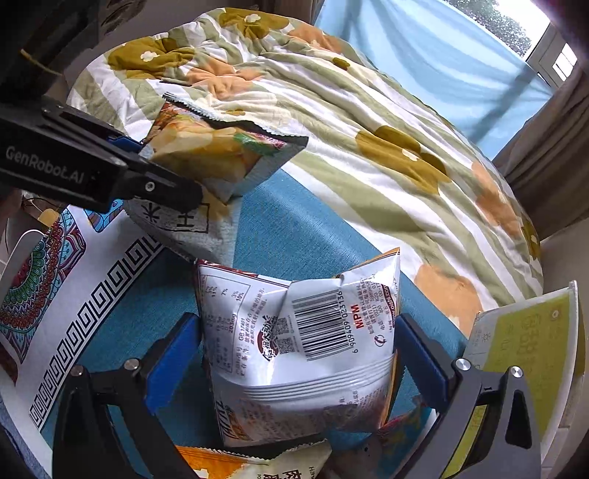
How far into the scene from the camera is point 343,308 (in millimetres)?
89

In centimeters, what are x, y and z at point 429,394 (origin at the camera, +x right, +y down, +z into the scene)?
(5.0, 5.4, 6.1)

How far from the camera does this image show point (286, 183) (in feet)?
0.57

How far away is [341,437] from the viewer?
10.7 cm

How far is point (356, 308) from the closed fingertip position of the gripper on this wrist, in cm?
4.9

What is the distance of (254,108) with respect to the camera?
1.495 ft

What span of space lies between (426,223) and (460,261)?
0.376ft

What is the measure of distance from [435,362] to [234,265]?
4.79 inches

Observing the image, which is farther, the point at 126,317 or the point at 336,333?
the point at 126,317

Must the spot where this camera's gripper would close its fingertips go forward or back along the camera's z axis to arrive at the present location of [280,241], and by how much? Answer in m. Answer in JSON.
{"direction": "forward", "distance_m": 0.021}

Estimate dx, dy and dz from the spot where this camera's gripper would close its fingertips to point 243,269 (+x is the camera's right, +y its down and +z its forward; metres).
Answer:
(-0.034, -0.025, 0.010)

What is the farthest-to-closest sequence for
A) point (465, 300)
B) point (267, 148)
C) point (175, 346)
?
point (465, 300) > point (267, 148) > point (175, 346)

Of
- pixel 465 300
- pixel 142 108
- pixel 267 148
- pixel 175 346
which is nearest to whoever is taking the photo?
pixel 175 346

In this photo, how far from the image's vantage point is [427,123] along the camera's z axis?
1.788 ft

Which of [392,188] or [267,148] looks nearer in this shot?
[267,148]

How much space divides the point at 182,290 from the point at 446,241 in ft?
1.47

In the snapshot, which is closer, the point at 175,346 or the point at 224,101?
the point at 175,346

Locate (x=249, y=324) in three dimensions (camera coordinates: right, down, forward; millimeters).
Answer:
(-19, 30, 87)

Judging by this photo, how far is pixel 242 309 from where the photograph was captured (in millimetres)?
88

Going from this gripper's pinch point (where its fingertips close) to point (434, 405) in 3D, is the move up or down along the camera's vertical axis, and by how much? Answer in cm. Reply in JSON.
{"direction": "down", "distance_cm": 1.9}

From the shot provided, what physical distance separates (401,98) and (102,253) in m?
0.86

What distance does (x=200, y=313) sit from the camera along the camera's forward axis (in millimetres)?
94

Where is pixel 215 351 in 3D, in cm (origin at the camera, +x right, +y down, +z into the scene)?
(-3.4, 4.3, 8.6)

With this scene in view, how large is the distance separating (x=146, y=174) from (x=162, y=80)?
67.5 cm

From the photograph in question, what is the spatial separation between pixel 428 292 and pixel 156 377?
390 millimetres

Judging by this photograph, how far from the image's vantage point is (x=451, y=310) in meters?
0.33

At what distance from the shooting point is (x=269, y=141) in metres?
0.10
